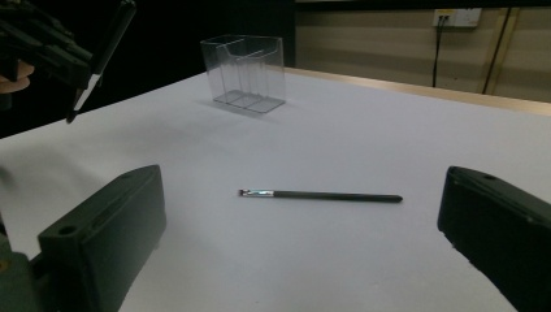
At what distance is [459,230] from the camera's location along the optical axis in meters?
0.082

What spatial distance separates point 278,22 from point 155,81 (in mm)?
676

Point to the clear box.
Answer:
[244,72]

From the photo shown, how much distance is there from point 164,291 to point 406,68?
154.3 centimetres

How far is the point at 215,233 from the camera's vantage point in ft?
0.778

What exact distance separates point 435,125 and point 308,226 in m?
0.232

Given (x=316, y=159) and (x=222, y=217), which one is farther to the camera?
(x=316, y=159)

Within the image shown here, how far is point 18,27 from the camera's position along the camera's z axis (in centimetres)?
25.9

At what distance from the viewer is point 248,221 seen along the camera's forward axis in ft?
0.803

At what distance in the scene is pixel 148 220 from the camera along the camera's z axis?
3.05 inches

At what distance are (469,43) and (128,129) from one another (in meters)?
1.419

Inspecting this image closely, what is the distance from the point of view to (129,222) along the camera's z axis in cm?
6.9

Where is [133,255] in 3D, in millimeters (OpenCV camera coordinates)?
(-35, 25, 70)

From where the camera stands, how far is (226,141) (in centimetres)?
37.3

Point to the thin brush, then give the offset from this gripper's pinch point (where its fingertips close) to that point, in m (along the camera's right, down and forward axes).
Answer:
(321,195), offset (0.034, 0.030, 0.147)

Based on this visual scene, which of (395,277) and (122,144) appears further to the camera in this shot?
(122,144)

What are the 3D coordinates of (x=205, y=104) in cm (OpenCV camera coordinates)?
(-12.1, -8.8, 49.3)

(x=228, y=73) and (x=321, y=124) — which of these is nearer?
(x=321, y=124)

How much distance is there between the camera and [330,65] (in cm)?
167.6
